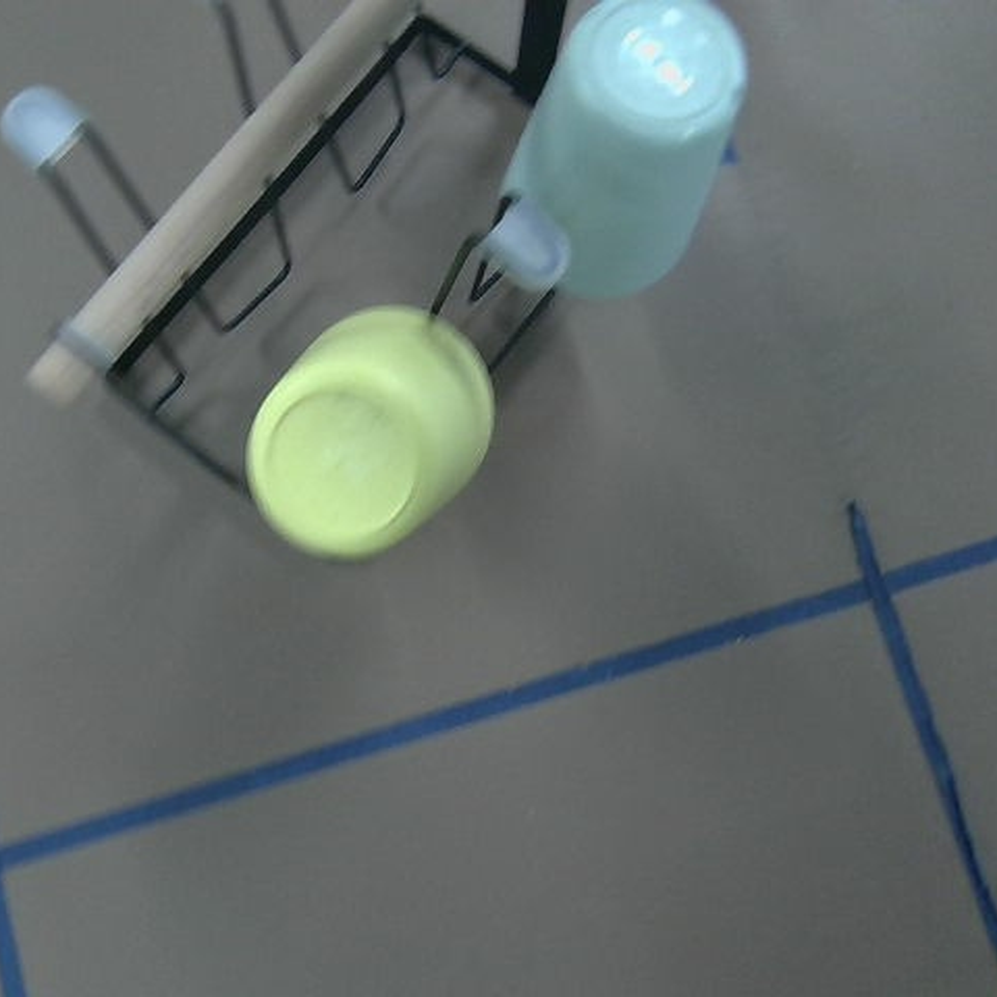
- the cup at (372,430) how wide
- 6.4 centimetres
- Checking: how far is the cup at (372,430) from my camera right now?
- 28.5 centimetres
